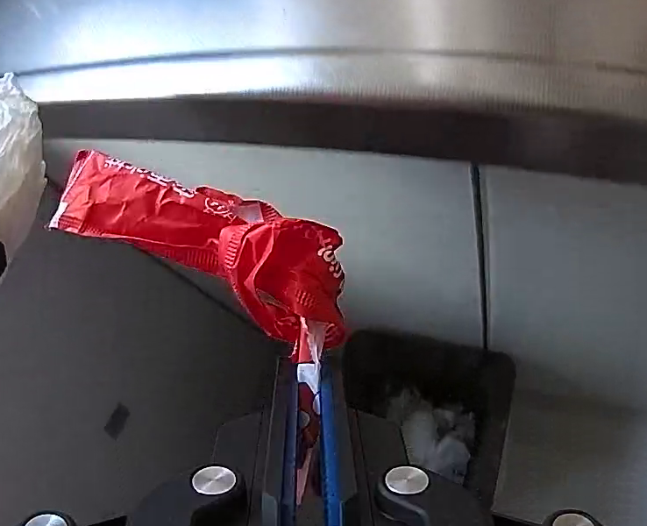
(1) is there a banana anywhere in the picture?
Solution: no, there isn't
(2) Estimate, in the real 3D scene, the distance from the spot at (63, 3) to the spot at (175, 494). Give it in m. A rough figure will do. Answer in JSON.
Solution: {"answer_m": 0.30}
(3) What is the range offset of the black trash bin at pixel (435, 396) behind the spot at (209, 214), in m? A rough figure will do. Answer in JSON.
Solution: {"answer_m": 0.58}
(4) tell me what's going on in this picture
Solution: a gripper is holding a crumpled red wrapper near a dark bin, with a shiny metal surface across the top.
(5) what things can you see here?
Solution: a crumpled red wrapper, gripper jaws, a dark bin with whitish stuff in it, a whitish plastic-looking thing at the left edge and a shiny metal surface.
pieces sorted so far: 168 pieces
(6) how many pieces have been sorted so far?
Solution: 168 pieces have been sorted so far.
(7) distance from the twisted red wrapper at pixel (207, 230) to the black trash bin at pixel (435, 396), in m? A rough figure will do. Answer in JSON.
Solution: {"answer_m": 0.64}
